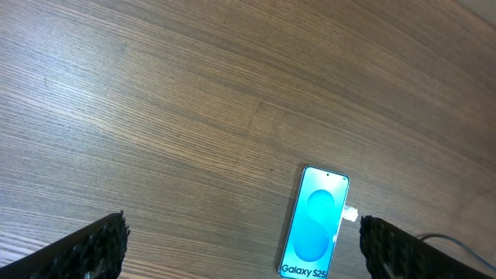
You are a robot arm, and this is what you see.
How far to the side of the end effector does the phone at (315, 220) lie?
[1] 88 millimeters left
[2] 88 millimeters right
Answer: 2
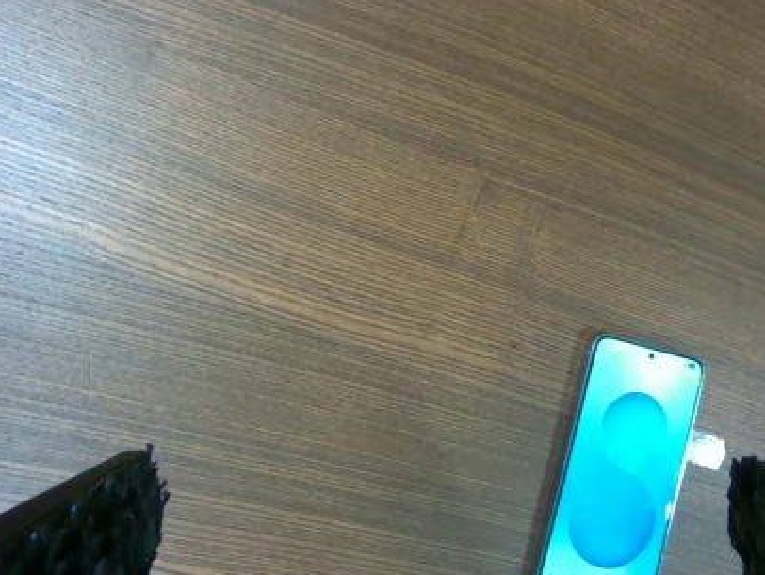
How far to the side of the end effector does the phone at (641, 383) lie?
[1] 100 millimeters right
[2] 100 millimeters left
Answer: 1
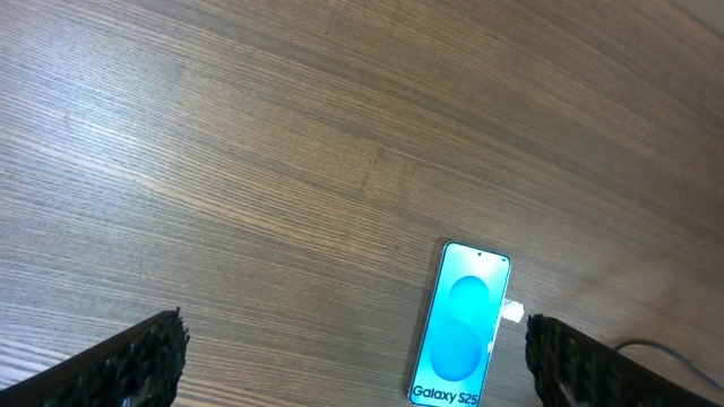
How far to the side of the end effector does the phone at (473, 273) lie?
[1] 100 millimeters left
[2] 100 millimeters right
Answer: 2
